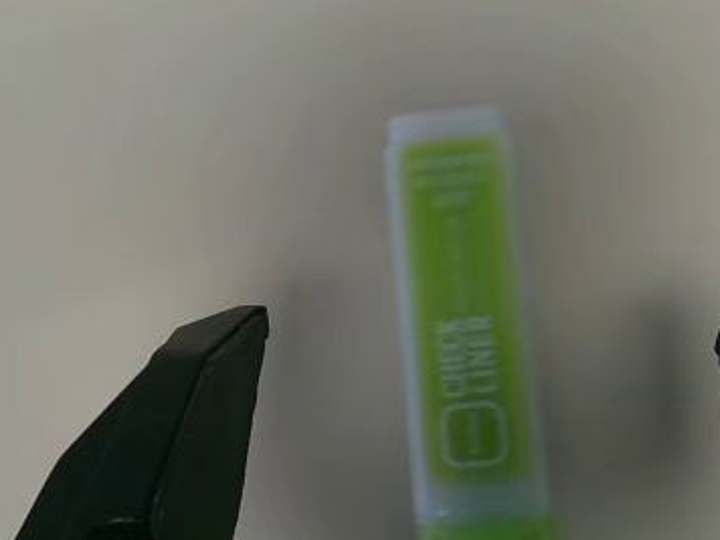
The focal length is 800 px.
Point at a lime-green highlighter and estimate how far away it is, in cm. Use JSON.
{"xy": [480, 494], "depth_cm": 13.6}
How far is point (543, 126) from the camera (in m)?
0.157
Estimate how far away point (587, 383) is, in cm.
15.1
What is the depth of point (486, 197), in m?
0.141
